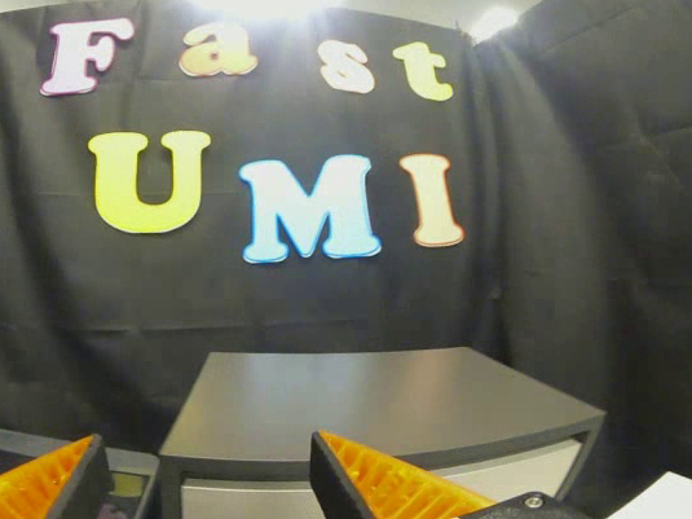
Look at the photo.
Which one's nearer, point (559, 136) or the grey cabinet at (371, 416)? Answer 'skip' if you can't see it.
The grey cabinet at (371, 416) is closest.

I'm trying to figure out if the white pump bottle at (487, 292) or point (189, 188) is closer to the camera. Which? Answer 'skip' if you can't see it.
skip

